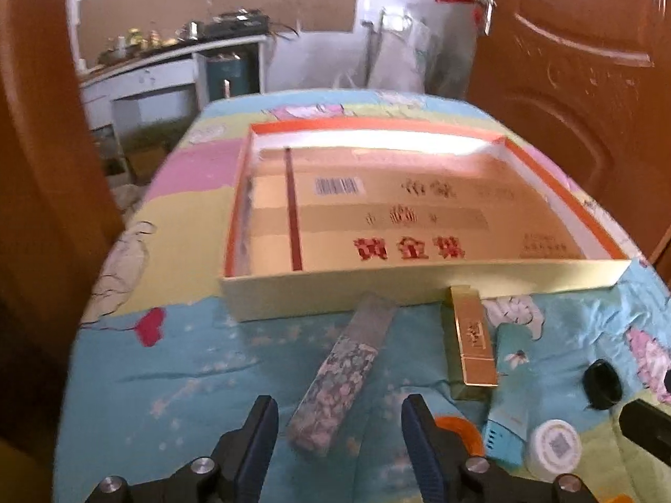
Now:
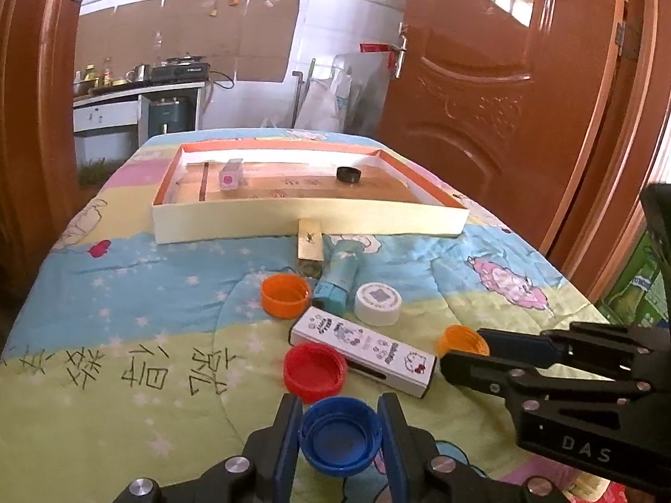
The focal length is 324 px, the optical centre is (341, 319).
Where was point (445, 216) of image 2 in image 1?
[609, 269]
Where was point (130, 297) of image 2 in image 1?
hidden
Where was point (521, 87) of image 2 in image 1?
[637, 68]
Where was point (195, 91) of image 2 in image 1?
[256, 45]
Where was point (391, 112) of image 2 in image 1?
[482, 72]
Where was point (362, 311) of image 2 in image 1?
[538, 469]
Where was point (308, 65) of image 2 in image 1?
[378, 14]
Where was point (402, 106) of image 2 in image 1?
[495, 66]
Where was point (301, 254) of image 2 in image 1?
[468, 378]
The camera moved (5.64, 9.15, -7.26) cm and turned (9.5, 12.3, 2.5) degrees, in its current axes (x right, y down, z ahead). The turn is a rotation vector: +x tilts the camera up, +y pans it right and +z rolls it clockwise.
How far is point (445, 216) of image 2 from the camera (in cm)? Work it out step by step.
In image 1: (609, 269)
Lens distortion: too large to triangulate
Depth ≈ 30.1 cm
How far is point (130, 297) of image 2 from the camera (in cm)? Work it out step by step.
In image 1: hidden, so can't triangulate
Depth ≈ 17.3 cm
